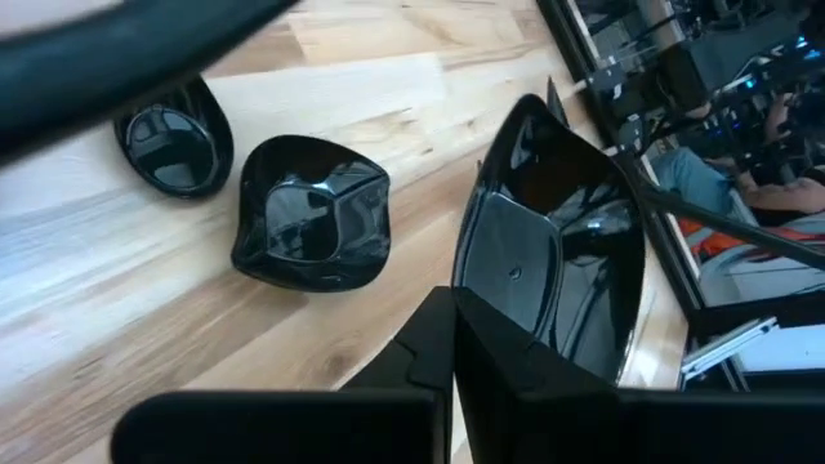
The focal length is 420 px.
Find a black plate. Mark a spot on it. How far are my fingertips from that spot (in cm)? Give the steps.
Where the fingertips would meet: at (453, 309), depth ≈ 11.0 cm
Black plate: at (313, 227), depth ≈ 22.5 cm
Ahead = object depth - fingertip depth = 22.5 - 11.0 = 11.5 cm
Right of the fingertips ≈ -6.5 cm
Down from the fingertips ≈ -2.4 cm
Straight-line distance = sqrt(ahead^2 + right^2 + down^2) = sqrt(11.5^2 + (-6.5)^2 + (-2.4)^2) = 13.4 cm
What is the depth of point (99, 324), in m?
0.17
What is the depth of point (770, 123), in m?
2.05
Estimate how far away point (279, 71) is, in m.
0.26
